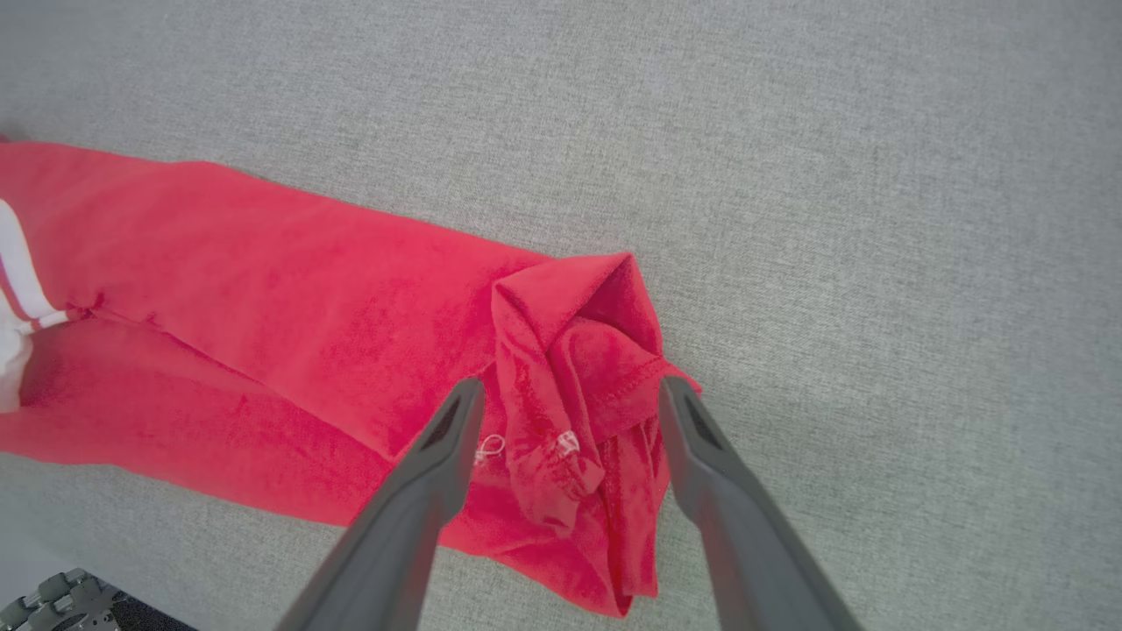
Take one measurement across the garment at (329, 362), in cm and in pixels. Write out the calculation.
Real span ≈ 13.8 cm
Edge pixels: (296, 517), (363, 208)
Span in pixels = √((363 - 296)² + (517 - 208)²) = 316 px
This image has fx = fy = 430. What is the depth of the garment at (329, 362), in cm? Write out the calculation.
Depth = focal length × real span / span in pixels = 430 × 13.8 / 316 = 18.8 cm
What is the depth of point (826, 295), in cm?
17.0
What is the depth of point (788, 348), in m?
0.167
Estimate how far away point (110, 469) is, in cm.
19.8
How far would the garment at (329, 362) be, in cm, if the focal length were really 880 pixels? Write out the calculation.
Depth = focal length × real span / span in pixels = 880 × 13.8 / 316 = 38.4 cm
